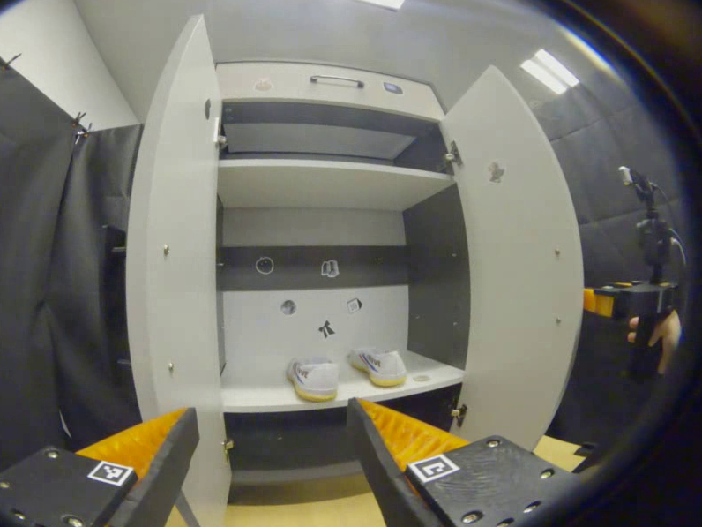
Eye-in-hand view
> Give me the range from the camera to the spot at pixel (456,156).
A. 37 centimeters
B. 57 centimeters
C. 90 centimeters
B
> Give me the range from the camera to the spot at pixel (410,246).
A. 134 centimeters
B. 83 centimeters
B
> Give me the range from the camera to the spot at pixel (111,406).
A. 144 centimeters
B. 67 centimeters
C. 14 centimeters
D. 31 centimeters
B
